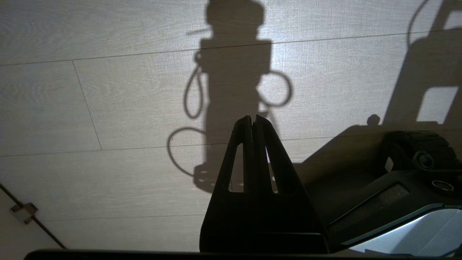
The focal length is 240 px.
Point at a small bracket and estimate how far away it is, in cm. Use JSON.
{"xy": [23, 212], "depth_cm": 57.5}
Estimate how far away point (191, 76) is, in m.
0.45
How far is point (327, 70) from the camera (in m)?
0.44
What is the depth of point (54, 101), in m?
0.48
